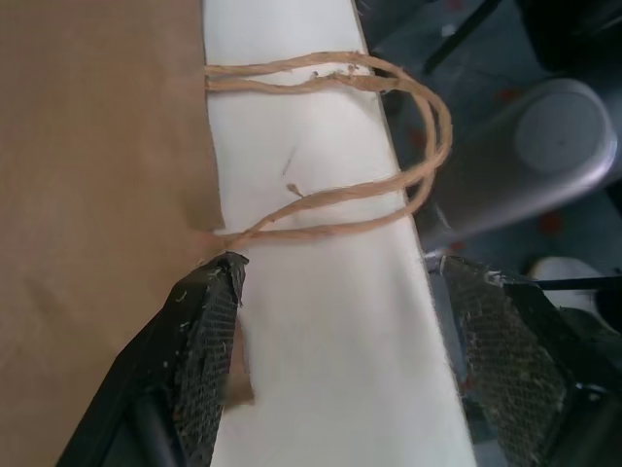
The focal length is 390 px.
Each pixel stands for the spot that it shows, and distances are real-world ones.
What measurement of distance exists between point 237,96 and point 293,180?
46 mm

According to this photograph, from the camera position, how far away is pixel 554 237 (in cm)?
95.2

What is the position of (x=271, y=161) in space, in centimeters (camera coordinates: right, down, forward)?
(-1.6, -3.2, 16.1)

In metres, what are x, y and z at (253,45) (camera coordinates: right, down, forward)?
(-0.025, -0.086, 0.169)

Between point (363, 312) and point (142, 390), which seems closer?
point (142, 390)

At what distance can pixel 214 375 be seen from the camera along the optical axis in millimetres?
79

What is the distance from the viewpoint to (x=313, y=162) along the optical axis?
0.527 ft

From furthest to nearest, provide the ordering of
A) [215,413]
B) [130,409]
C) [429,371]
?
[429,371] > [215,413] > [130,409]

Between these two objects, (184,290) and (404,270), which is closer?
(184,290)

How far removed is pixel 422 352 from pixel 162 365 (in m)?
0.112

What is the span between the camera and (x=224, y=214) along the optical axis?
157 mm

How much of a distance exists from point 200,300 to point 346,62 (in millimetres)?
133

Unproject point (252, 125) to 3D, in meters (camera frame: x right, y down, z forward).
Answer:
(-0.025, -0.048, 0.164)

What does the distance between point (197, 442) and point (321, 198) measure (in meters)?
0.106

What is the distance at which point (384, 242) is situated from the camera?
0.155 meters

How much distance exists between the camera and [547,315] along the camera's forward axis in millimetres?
69

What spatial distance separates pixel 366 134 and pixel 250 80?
56 millimetres

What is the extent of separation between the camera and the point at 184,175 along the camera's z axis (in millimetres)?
159

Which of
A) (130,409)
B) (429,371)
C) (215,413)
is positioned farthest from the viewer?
(429,371)

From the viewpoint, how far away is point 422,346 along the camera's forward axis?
149 millimetres

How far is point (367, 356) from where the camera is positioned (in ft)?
0.488

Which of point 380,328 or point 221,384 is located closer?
point 221,384
